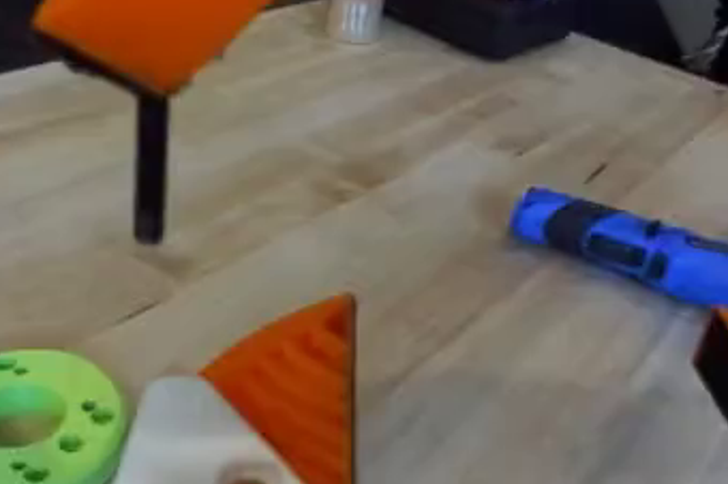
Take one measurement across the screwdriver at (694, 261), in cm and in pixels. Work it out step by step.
True size ≈ 4.3 cm
Opposite edges: (683, 301), (702, 237)
Size in the image = sqrt((702 - 683)^2 + (301 - 237)^2) = 67 px
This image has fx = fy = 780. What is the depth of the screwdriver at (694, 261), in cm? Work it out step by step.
Distance from the camera = focal length * true size / size in the image = 780 * 4.3 / 67 = 50.1 cm
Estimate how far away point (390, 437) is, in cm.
39.3
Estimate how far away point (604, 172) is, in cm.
67.2
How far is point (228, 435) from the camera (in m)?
0.11
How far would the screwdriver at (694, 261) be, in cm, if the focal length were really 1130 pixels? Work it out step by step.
Distance from the camera = focal length * true size / size in the image = 1130 * 4.3 / 67 = 72.5 cm
